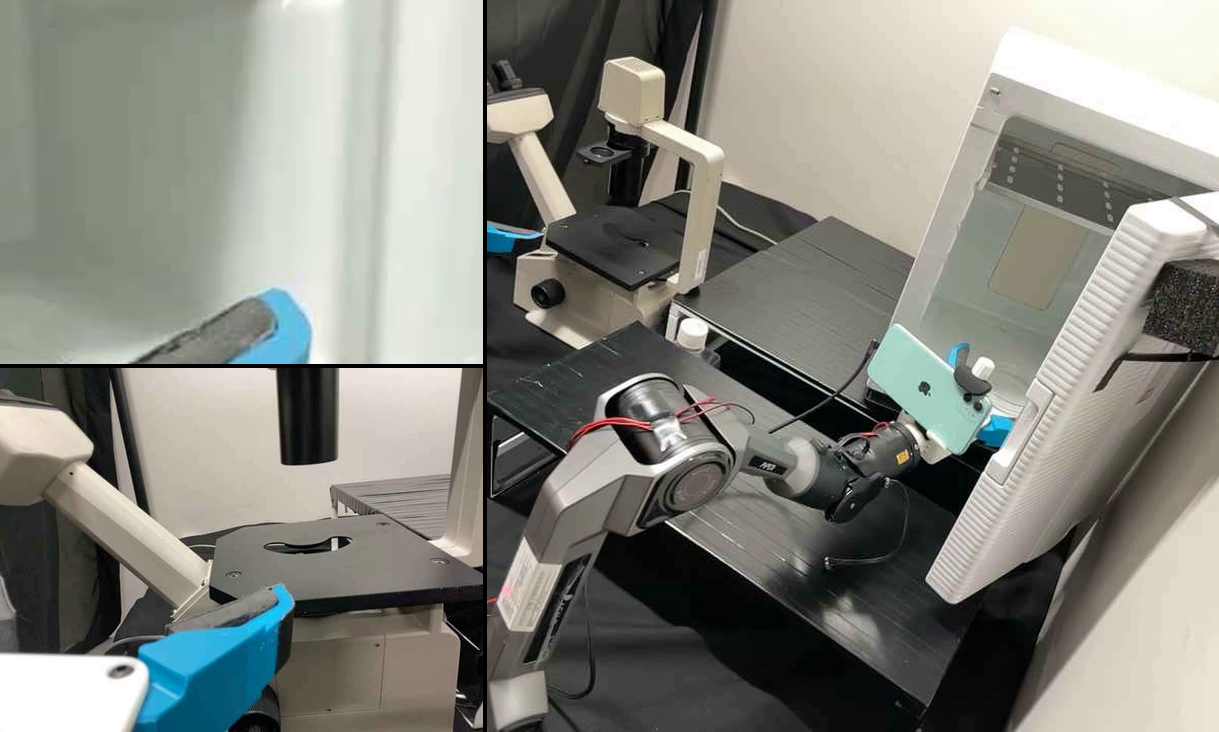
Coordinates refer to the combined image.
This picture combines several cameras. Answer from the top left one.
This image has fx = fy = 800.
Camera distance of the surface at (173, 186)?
I'd estimate 33.7 cm.

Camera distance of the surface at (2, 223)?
I'd estimate 45.2 cm.

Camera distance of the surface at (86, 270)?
I'd estimate 39.5 cm.

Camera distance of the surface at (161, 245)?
I'd estimate 34.9 cm.

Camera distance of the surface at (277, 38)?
I'd estimate 27.4 cm.

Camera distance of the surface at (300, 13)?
I'd estimate 26.5 cm.

